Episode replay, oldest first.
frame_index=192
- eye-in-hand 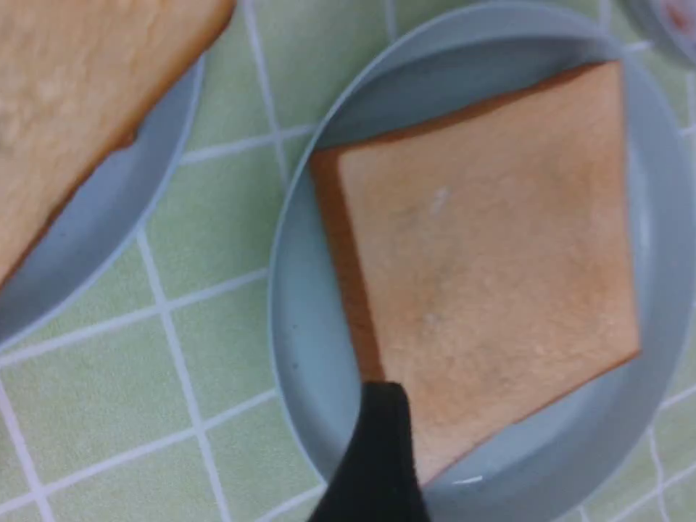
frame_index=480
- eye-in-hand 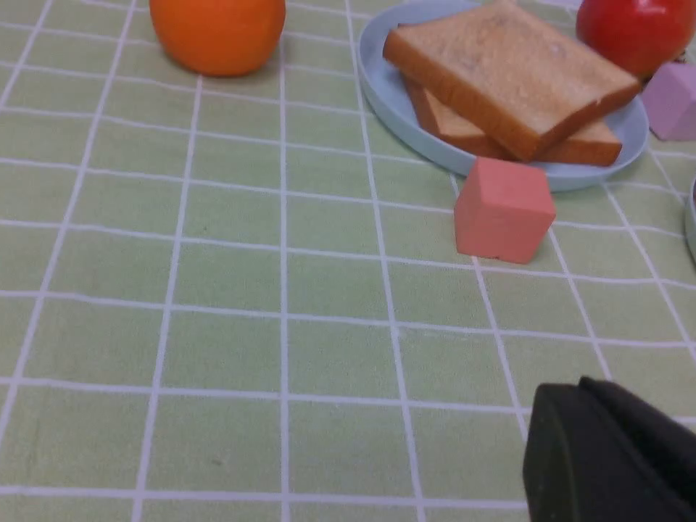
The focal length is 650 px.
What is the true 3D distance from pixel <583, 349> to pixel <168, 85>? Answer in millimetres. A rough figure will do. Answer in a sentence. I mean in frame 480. The distance from pixel <583, 349> to pixel <168, 85> is 260 mm.
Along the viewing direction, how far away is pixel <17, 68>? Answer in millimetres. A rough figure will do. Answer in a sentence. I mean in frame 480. Pixel <17, 68> sits 351 mm from the camera.
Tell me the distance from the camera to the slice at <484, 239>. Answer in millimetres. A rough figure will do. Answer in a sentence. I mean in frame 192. Measured from the camera, the slice at <484, 239> is 224 mm away.
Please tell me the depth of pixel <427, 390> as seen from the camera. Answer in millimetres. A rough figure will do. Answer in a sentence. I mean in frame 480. The depth of pixel <427, 390> is 264 mm.
